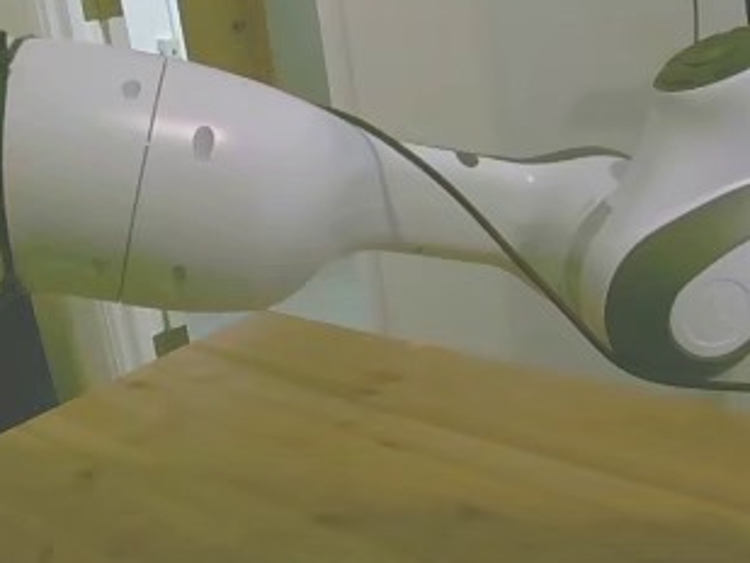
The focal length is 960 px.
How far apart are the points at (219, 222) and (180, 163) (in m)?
0.027
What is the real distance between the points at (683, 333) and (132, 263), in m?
0.243
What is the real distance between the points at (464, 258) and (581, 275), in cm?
9.0
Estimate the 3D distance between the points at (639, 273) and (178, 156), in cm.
21.0
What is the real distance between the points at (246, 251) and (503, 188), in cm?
19.8
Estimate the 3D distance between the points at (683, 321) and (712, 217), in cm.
4.9
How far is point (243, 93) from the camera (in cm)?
39.0
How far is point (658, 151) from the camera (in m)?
0.453
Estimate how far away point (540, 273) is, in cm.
52.1
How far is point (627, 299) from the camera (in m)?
0.437
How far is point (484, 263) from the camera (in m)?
0.547
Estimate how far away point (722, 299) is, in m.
0.434
